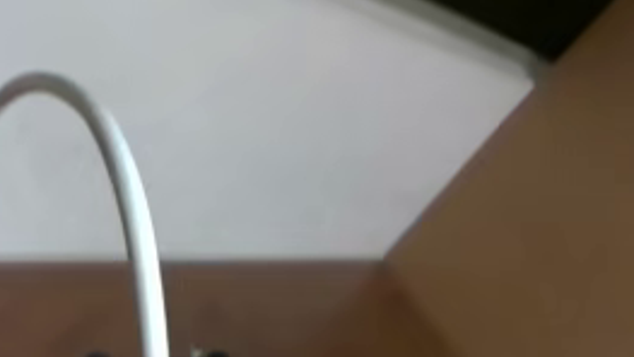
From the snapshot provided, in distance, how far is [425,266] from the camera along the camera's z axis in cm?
126.3

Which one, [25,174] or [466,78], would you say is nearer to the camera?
[25,174]

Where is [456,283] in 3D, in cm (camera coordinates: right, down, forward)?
(19.6, 15.1, 123.2)

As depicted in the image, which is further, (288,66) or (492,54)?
(492,54)

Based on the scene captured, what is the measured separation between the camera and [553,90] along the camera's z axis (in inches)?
45.71

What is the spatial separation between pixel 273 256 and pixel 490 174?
0.35m

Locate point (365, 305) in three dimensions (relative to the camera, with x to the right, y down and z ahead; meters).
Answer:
(0.060, 0.174, 1.148)

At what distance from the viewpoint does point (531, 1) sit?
1.15 metres

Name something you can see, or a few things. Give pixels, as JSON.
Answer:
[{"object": "white cord", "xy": [148, 261]}]

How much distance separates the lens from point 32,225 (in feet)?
2.30

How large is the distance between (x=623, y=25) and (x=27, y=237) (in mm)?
820

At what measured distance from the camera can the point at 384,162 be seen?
1.07 m

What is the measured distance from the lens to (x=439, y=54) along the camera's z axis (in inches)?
37.54

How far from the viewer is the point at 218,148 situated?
803 mm

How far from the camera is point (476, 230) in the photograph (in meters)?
1.22

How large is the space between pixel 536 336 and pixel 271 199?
45.0cm

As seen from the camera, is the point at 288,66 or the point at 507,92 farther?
the point at 507,92

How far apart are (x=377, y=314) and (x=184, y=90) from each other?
55.7cm
